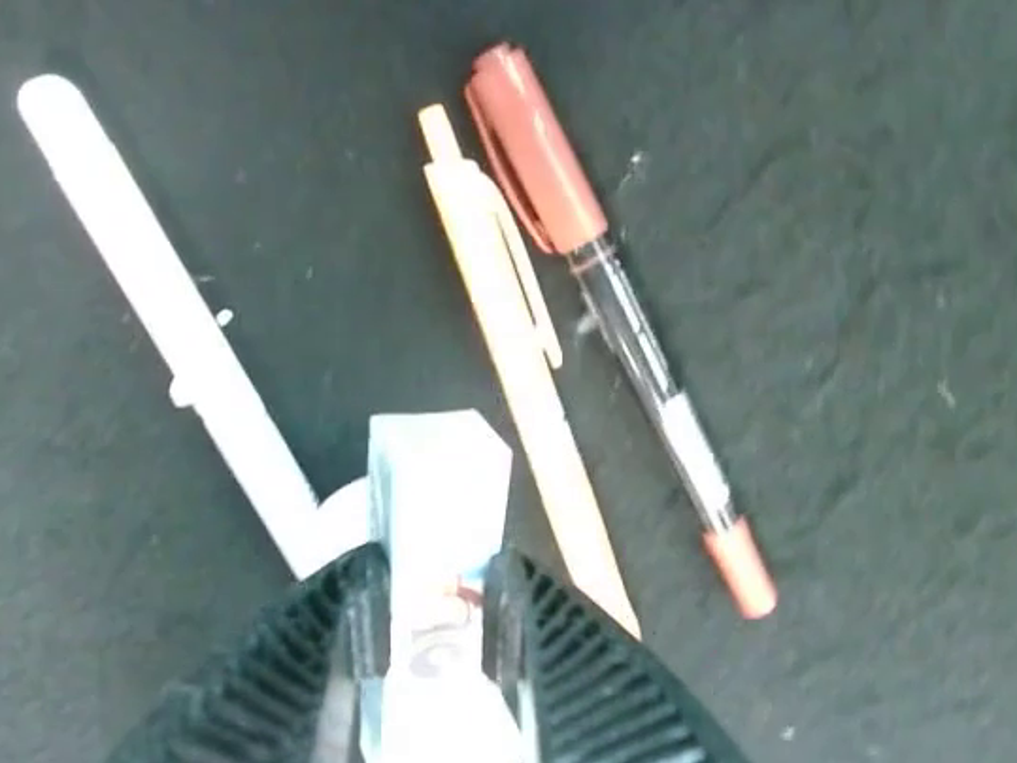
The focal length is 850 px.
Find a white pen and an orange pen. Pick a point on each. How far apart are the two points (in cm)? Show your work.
White pen: pixel (170, 312), depth ≈ 20.0 cm
Orange pen: pixel (519, 367), depth ≈ 20.0 cm
Offset across the image ≈ 8.2 cm
Depth offset = 20.0 − 20.0 = 0.0 cm
Total distance = √(offset across the image² + depth offset²) = √(8.2² + 0.0²) = 8.2 cm
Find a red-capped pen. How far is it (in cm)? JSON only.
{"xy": [623, 320], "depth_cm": 20.3}
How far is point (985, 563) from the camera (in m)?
0.23
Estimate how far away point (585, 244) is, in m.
0.20
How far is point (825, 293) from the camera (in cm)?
20.7
